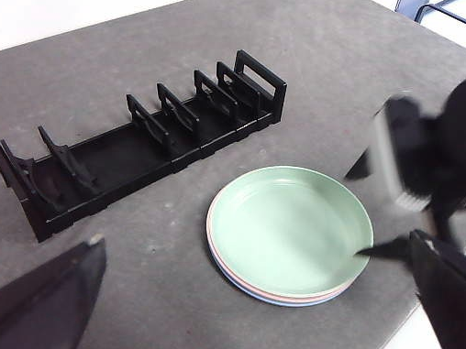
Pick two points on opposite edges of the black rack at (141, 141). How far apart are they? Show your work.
True span ≈ 40.1 cm
Edge pixels: (14, 190), (263, 65)
Span in the image = √((263 − 14)² + (190 − 65)²) = 279 px
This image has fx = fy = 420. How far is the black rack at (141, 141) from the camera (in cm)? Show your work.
Depth = focal length × true span ÷ span in the image = 420 × 40.1 ÷ 279 = 60.4 cm
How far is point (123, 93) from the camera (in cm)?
72.2
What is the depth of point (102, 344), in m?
0.429
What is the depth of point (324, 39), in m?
0.937
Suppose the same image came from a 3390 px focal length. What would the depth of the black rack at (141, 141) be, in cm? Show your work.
Depth = focal length × true span ÷ span in the image = 3390 × 40.1 ÷ 279 = 487.2 cm
